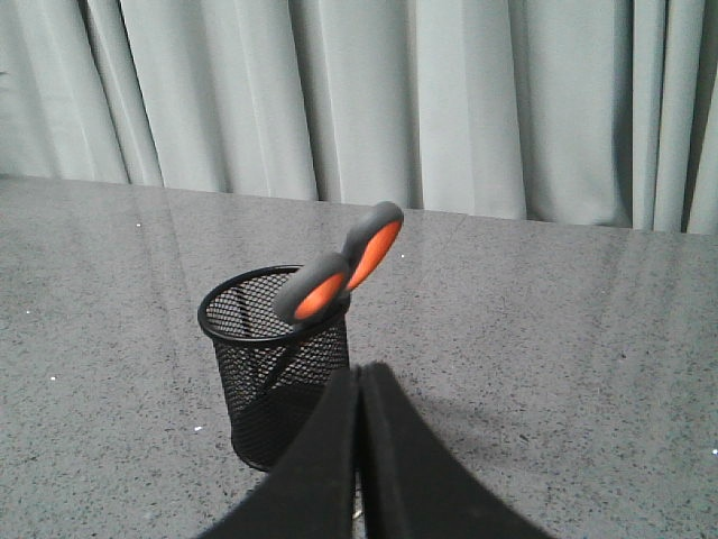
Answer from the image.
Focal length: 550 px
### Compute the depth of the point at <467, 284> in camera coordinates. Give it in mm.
520mm or so.

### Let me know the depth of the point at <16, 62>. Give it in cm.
Maybe 90.0cm.

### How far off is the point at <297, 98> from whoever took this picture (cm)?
Estimated at 72.1cm.

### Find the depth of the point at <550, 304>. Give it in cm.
Depth: 47.6cm.

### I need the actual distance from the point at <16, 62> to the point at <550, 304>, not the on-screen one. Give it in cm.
Around 91.3cm, point to point.

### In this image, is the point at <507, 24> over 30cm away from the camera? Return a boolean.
true

